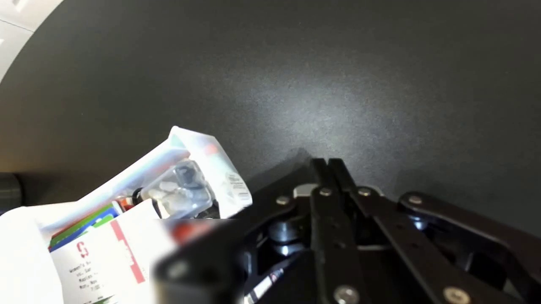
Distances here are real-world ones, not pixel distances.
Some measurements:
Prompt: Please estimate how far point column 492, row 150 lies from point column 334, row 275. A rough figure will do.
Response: Straight line: 25 cm.

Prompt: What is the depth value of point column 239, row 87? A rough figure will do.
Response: Somewhere near 36 cm.

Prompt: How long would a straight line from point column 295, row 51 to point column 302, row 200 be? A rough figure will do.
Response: Roughly 24 cm in a straight line.

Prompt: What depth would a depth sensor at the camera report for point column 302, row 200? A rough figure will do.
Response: Close to 13 cm.

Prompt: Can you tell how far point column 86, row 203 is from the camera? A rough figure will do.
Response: It's 24 cm away.

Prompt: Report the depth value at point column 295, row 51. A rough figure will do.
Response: It's 33 cm away.

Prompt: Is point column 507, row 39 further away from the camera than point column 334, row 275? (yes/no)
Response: Yes.

